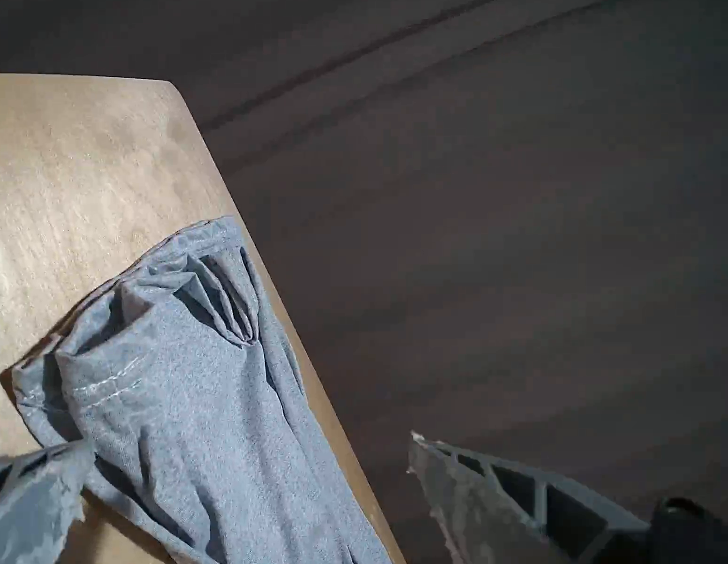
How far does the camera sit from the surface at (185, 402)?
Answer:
Looks like 21.0cm.
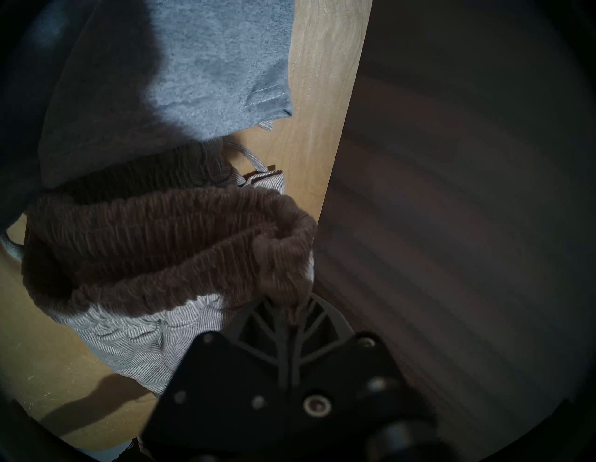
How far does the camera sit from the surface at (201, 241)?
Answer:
Looks like 11.9cm.
